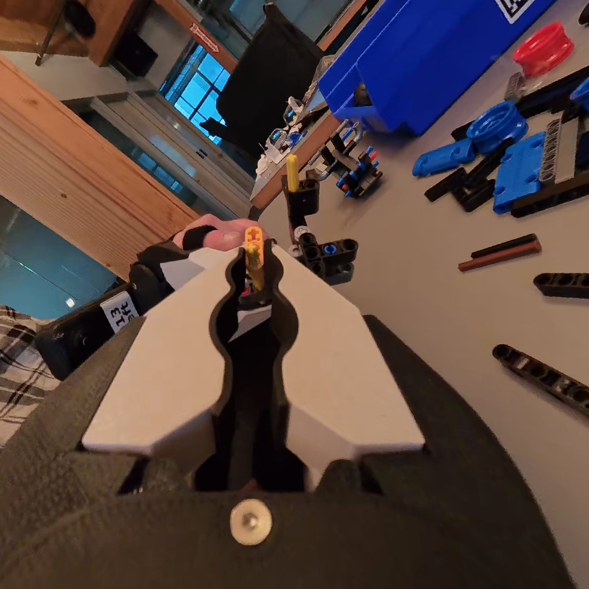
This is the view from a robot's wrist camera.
Input: Report the depth difference of point (x=80, y=8) with respect to point (x=477, y=103). [cm]
Output: 350.2
Input: quick check: point (x=103, y=99) or point (x=322, y=121) closer to cam?
Output: point (x=322, y=121)
Input: From the camera, how far is point (x=133, y=289), in cm?
Output: 28.3
Input: Along the viewing direction, how far away is point (x=19, y=306), in cm?
Output: 196.1
Input: Along the viewing direction, how far away is point (x=258, y=439), in cm?
Output: 23.4
